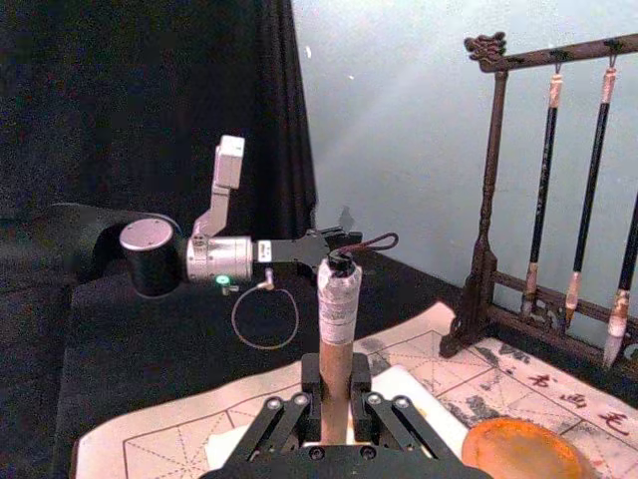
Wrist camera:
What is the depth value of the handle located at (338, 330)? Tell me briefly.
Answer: Looking through the camera, the handle located at (338, 330) is about 129 millimeters away.
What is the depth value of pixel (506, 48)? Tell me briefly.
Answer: Looking through the camera, pixel (506, 48) is about 532 millimeters away.
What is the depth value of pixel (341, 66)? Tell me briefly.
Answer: Looking through the camera, pixel (341, 66) is about 877 millimeters away.
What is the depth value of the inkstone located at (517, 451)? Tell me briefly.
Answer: Looking through the camera, the inkstone located at (517, 451) is about 332 millimeters away.
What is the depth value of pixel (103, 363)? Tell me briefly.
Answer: Looking through the camera, pixel (103, 363) is about 518 millimeters away.
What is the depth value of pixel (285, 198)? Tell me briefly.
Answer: Looking through the camera, pixel (285, 198) is about 1084 millimeters away.
